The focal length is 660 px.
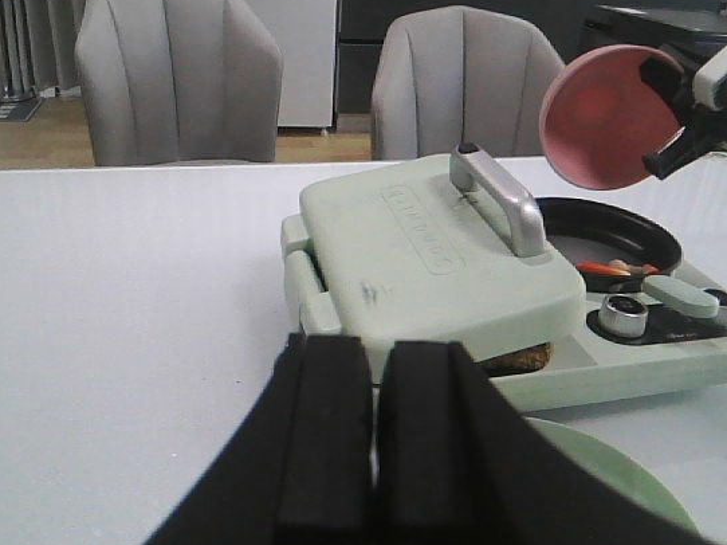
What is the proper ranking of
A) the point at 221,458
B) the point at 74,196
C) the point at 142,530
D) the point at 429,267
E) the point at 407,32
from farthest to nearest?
1. the point at 407,32
2. the point at 74,196
3. the point at 429,267
4. the point at 142,530
5. the point at 221,458

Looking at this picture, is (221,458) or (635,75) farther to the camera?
(635,75)

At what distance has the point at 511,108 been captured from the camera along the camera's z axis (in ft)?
4.740

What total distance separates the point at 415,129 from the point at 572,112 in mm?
845

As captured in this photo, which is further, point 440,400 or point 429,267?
point 429,267

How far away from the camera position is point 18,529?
0.395 metres

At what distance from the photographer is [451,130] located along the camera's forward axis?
146.6cm

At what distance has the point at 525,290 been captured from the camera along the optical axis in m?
0.431

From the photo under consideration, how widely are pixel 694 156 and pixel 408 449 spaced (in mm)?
509

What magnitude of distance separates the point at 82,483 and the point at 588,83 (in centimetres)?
49.7

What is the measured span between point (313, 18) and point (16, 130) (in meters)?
1.546

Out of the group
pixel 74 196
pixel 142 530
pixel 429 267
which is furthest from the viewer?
pixel 74 196

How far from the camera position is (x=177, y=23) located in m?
1.634

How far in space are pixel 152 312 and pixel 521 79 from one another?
1097 mm

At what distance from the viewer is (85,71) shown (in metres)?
1.475

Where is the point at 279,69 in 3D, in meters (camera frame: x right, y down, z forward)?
(-0.213, -0.517, 1.654)

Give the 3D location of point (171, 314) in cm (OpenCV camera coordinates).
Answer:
(-17.0, 3.7, 59.2)

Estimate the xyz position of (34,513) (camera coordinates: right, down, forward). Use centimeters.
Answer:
(-19.2, 14.0, 40.5)

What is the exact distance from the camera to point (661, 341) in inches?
19.29

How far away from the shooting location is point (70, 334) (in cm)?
55.9

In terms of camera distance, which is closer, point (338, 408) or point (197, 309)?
point (338, 408)

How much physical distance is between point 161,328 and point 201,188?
1.015 ft

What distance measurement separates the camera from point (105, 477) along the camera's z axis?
1.415 ft
